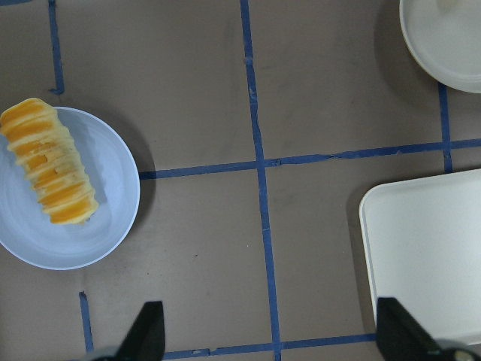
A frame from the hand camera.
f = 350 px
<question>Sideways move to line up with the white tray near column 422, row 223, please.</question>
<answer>Right 21.6 cm</answer>
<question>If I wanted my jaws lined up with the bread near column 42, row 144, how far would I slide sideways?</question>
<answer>Left 23.9 cm</answer>
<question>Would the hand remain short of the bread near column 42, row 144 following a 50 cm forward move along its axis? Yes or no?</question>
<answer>No</answer>
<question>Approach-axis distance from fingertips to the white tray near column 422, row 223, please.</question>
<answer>28.1 cm</answer>
